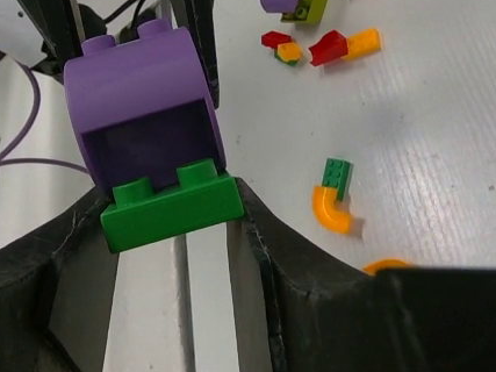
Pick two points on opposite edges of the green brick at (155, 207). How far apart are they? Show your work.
Actual size ~ 3.3 cm
Endpoints: (101, 223), (235, 185)
Apparent size = sqrt((235 - 101)**2 + (223 - 185)**2) = 139 px
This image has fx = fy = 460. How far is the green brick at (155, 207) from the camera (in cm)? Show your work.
Depth = focal length * actual size / apparent size = 460 * 3.3 / 139 = 10.9 cm
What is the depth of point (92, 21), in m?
0.50
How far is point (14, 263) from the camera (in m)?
0.08
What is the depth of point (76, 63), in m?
0.11
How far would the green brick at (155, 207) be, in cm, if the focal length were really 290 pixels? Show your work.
Depth = focal length * actual size / apparent size = 290 * 3.3 / 139 = 6.9 cm
